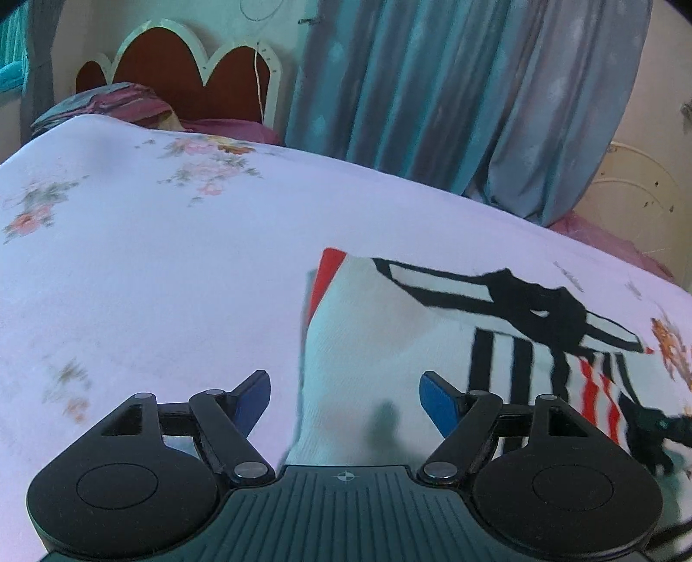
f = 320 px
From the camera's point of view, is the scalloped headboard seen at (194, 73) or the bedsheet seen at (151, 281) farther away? the scalloped headboard
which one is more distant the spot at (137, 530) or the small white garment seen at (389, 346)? the small white garment seen at (389, 346)
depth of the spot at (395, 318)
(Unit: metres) approx. 0.249 metres
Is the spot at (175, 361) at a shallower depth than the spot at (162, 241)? yes
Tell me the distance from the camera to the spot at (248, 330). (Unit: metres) approx. 0.221 metres
